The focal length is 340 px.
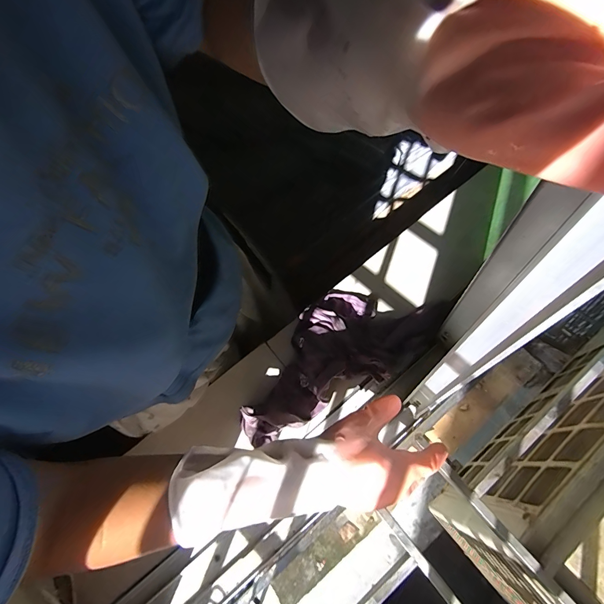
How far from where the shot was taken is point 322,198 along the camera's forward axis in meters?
1.136

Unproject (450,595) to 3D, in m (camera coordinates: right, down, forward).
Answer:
(0.165, 0.327, 0.376)

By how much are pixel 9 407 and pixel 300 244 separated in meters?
1.059

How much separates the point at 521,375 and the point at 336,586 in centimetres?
133.7

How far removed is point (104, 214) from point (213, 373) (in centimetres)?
28.5

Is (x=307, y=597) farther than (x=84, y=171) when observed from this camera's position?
Yes

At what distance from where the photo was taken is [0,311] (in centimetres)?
17.0

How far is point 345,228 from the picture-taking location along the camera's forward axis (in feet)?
3.762

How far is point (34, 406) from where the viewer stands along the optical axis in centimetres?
20.2

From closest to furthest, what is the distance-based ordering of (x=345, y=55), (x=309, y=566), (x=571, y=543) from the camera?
(x=345, y=55) → (x=571, y=543) → (x=309, y=566)

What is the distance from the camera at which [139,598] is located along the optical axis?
39.2 cm

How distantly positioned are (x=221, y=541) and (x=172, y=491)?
0.221 m

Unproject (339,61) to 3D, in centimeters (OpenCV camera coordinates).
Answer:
(1.5, -9.9, 13.9)

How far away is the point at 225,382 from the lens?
0.495m

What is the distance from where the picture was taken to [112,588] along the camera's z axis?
396 millimetres

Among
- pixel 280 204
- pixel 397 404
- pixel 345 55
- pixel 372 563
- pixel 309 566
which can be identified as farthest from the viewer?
pixel 372 563

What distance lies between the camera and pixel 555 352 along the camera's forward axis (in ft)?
5.855

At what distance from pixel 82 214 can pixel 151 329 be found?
107mm

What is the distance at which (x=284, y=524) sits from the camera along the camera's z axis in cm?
41.7

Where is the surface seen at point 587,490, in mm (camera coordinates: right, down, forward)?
(353, 232, 417)

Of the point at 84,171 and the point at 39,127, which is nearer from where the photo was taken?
the point at 39,127

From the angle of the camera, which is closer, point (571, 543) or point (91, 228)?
point (91, 228)

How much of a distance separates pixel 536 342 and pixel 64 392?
213.4 centimetres
